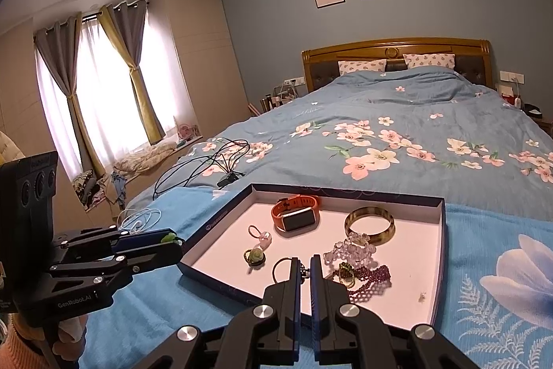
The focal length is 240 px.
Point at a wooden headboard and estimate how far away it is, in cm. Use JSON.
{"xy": [472, 54], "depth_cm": 134.1}
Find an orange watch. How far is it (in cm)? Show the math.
Position in the image: (298, 212)
Opposite edges: (272, 219), (319, 206)
Size in the image = √((319 - 272)² + (219 - 206)²) = 49 px
Physical size ≈ 6.3 cm
Distance from the camera = focal length · physical size / size in the image = 240 · 6.3 / 49 = 30.9 cm
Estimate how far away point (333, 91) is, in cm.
162.0
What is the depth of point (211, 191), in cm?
48.9
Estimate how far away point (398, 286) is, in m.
0.213
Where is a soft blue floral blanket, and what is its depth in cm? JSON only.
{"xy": [401, 149], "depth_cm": 62.1}
